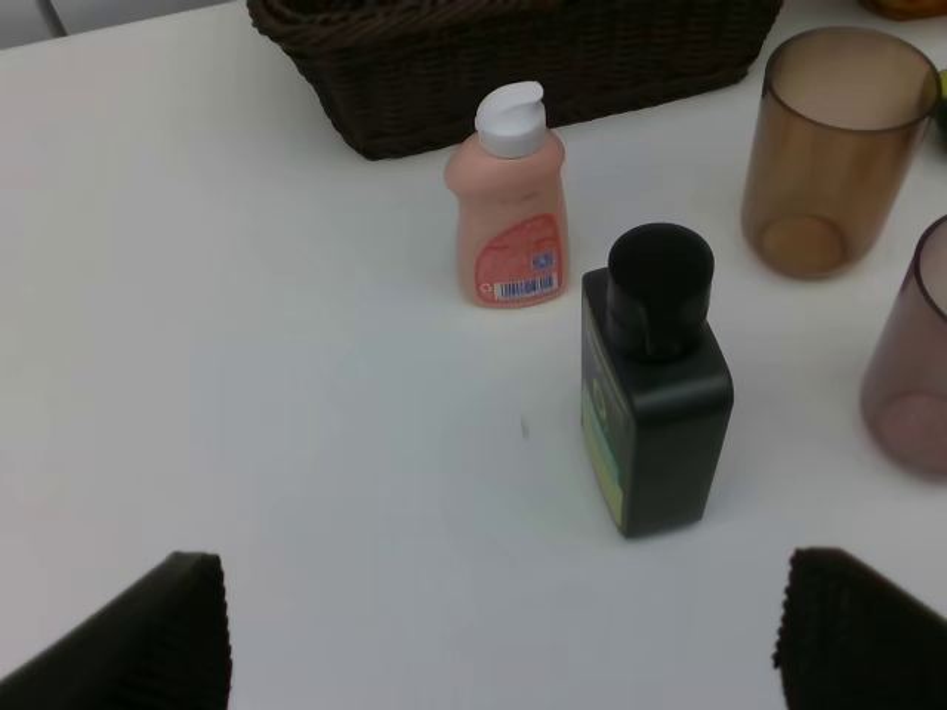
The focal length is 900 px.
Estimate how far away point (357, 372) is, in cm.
43.8
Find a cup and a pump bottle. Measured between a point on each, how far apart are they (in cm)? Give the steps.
Cup: at (835, 148), depth: about 36.5 cm
Pump bottle: at (511, 207), depth: about 39.8 cm
Offset across the image: about 13.0 cm
Depth offset = 39.8 - 36.5 = 3.3 cm
Straight-line distance = sqrt(offset across the image^2 + depth offset^2) = sqrt(13.0^2 + 3.3^2) = 13.4 cm
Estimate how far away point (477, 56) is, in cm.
47.0
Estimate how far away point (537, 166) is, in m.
0.382
